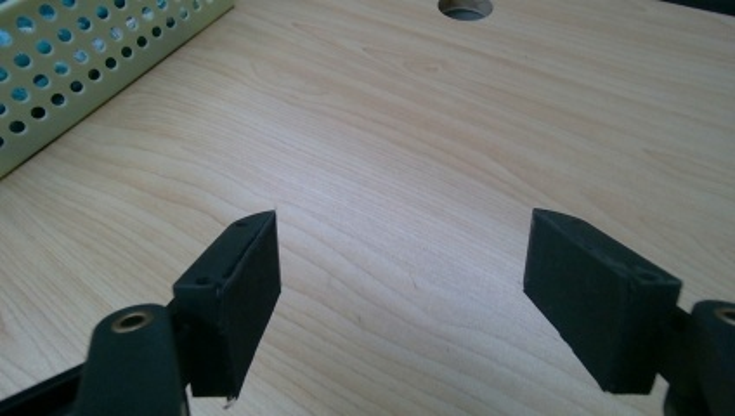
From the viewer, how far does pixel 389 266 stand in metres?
0.207

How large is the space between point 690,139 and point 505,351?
0.655 feet

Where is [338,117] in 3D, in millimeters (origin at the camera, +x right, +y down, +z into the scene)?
(-20, -65, 272)

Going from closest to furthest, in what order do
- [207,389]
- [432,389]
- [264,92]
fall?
[207,389] < [432,389] < [264,92]

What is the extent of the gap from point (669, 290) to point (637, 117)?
252 mm

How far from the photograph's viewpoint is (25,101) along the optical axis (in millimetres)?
242

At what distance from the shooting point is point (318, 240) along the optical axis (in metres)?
0.218

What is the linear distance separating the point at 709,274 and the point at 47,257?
368 mm

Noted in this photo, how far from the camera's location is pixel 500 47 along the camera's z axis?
1.015 feet

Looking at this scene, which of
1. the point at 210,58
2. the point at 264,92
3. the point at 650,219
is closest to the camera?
the point at 650,219

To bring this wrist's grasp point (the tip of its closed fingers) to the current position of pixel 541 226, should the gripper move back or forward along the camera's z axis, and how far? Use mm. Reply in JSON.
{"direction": "back", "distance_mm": 21}

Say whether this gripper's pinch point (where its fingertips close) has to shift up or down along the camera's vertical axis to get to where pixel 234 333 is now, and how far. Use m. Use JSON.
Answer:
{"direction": "down", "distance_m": 0.017}

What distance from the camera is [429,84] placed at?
28.7cm

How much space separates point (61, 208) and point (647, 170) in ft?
1.218

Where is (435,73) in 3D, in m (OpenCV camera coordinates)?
(0.054, -0.105, 0.294)

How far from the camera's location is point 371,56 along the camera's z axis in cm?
30.9

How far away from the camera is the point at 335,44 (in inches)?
12.59

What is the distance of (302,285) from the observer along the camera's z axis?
0.667 ft

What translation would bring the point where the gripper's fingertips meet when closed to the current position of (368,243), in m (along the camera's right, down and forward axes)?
(-0.008, 0.014, 0.103)

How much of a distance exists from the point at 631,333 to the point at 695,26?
1.238 feet

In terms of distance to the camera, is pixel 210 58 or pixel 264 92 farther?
pixel 210 58

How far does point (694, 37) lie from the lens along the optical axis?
1.007 ft

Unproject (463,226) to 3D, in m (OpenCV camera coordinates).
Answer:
(0.056, 0.011, 0.220)

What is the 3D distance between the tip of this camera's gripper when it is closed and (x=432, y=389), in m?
0.101

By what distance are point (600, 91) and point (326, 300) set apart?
0.818 feet

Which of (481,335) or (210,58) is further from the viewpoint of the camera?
(210,58)

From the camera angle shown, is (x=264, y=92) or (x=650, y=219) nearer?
(x=650, y=219)
